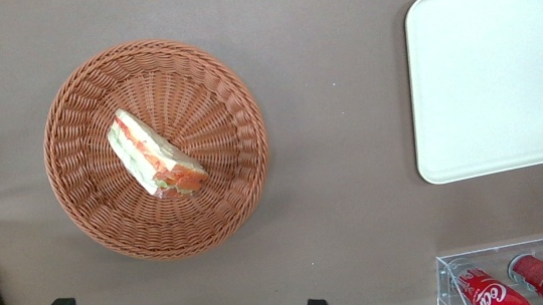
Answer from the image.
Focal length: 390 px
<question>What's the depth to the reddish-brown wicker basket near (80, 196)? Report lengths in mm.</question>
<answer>Estimated at 541 mm.</answer>
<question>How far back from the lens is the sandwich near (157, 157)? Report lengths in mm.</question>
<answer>That's 454 mm.</answer>
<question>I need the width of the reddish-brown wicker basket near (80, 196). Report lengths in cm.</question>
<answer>Somewhere near 29.0 cm.</answer>
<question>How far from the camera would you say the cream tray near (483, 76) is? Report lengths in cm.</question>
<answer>Approximately 54.3 cm.</answer>
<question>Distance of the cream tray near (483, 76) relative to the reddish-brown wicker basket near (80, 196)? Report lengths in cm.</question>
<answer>Around 58.7 cm.</answer>
